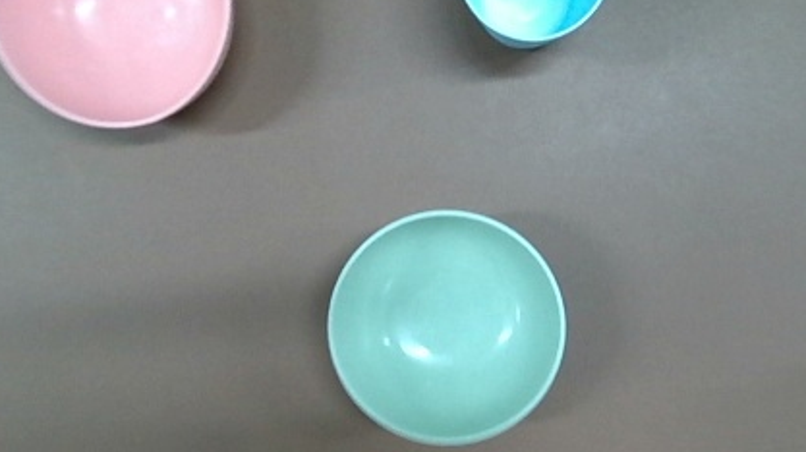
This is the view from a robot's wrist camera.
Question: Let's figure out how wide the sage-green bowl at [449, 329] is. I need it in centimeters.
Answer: 14.1 cm

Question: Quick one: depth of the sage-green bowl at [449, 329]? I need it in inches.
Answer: 18.4 in

